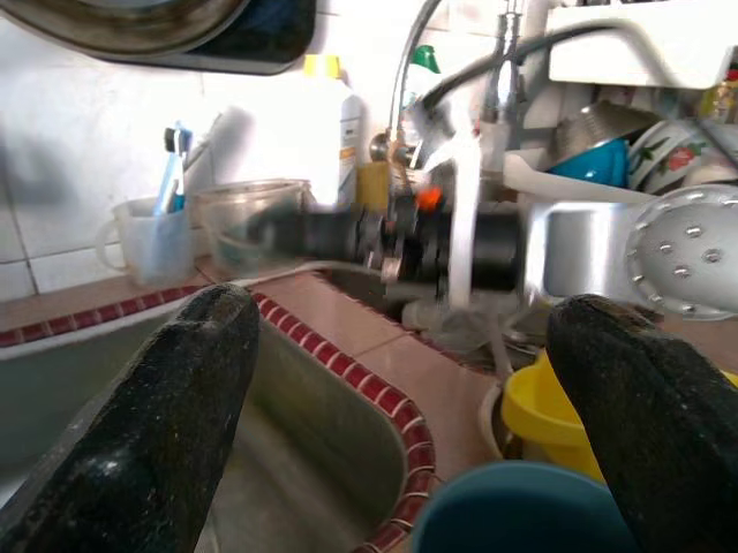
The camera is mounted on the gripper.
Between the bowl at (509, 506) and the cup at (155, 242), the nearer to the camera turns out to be the bowl.
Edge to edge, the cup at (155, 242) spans 0.099 metres.
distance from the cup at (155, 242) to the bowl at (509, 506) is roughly 0.395 metres
